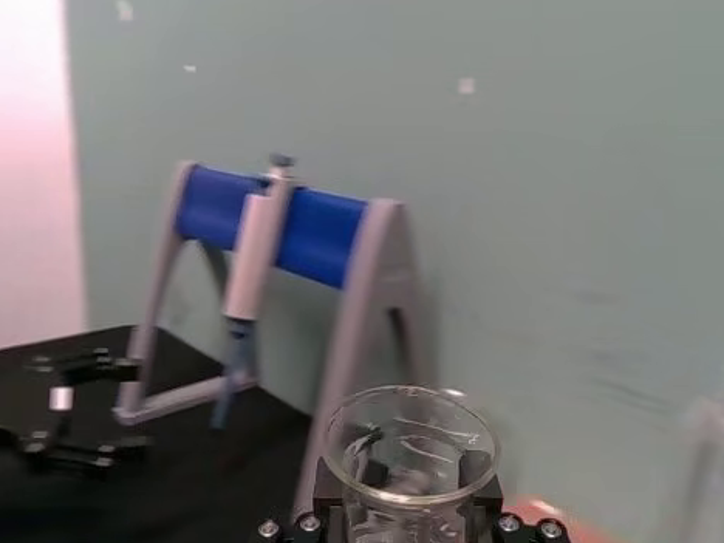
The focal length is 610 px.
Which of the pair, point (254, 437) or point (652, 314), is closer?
point (652, 314)

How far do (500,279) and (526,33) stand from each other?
0.603 ft

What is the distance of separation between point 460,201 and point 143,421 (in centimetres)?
41.0

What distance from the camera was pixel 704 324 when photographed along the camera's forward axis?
0.376 m

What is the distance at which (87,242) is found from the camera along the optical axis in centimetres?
110.3

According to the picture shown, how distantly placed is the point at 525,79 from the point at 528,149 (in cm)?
5.0

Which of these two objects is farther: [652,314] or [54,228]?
[54,228]

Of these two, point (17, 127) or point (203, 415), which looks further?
point (17, 127)

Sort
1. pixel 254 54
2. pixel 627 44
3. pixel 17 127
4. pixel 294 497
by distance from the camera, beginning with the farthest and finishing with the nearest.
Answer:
pixel 17 127, pixel 254 54, pixel 294 497, pixel 627 44

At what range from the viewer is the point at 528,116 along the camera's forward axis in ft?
1.458

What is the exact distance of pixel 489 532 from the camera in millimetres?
141

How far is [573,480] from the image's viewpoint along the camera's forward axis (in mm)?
459

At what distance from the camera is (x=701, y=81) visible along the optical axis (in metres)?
0.359

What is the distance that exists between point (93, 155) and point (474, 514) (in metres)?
1.029

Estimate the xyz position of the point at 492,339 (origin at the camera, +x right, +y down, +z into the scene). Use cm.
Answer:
(10.7, 5.6, 49.6)

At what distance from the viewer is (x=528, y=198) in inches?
17.88

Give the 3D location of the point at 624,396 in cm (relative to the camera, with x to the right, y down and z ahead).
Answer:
(18.5, 8.8, 42.1)

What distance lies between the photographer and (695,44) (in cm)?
35.8

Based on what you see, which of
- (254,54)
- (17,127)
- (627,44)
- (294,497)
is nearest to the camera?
(627,44)

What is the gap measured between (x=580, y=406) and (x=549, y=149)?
0.190 metres

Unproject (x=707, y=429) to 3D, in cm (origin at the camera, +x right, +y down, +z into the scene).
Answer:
(20.3, 9.3, 34.9)

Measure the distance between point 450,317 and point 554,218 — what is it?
0.131 meters

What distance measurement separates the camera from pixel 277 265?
510mm
